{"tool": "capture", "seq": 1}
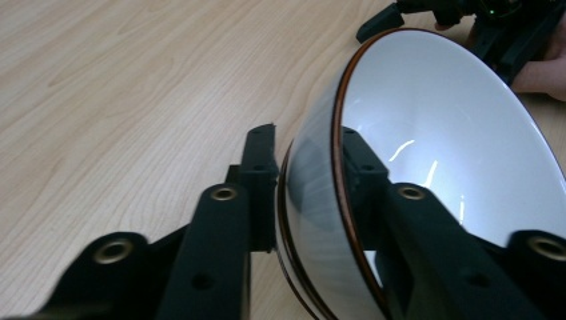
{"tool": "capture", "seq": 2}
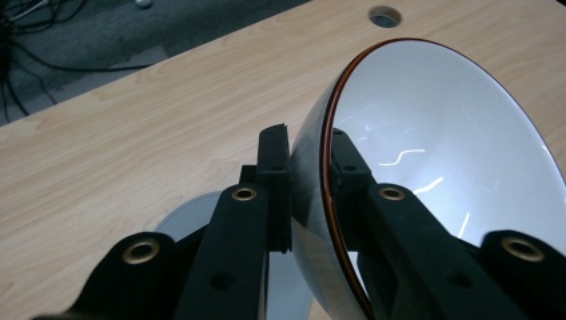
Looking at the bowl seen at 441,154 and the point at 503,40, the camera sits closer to the bowl seen at 441,154.
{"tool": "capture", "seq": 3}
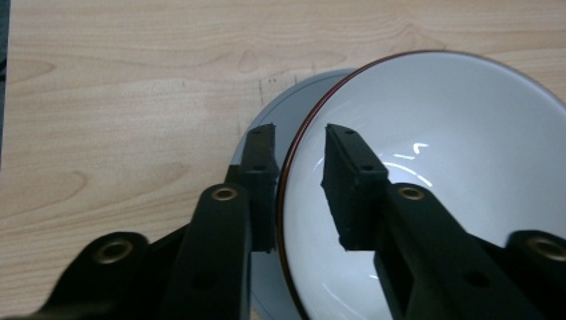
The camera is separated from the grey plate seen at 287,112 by 16.0 cm.
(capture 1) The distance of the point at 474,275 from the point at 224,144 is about 19.8 cm.
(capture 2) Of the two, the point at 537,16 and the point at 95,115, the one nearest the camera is the point at 95,115.
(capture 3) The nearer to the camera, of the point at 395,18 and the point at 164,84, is the point at 164,84.
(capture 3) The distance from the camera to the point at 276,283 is 14.2 cm.
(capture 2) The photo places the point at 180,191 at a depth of 29.9 cm.
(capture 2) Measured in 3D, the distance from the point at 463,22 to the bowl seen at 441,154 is 36.4 cm.
